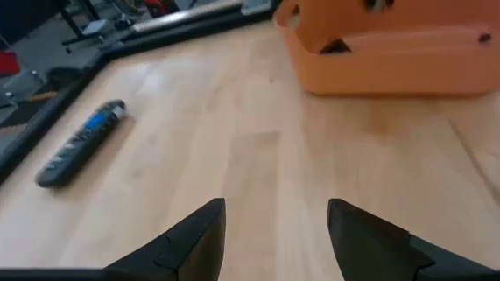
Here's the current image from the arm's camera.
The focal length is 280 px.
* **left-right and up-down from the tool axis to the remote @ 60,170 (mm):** 218 left, 55 down
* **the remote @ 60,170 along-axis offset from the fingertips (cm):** 18
